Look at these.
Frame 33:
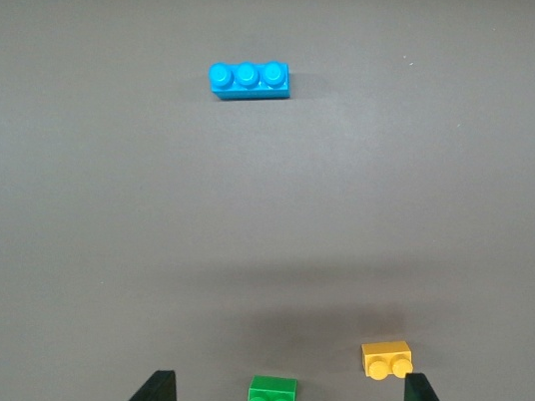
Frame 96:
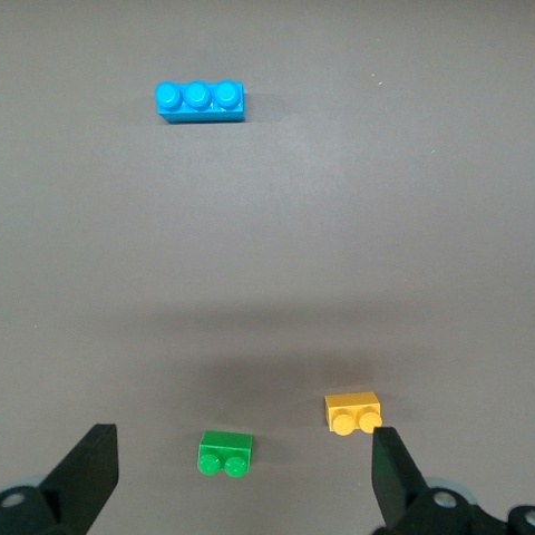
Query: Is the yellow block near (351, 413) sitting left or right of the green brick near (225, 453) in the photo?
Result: Right
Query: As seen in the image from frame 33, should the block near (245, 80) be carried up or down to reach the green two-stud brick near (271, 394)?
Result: Down
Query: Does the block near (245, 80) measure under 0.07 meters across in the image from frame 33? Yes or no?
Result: Yes
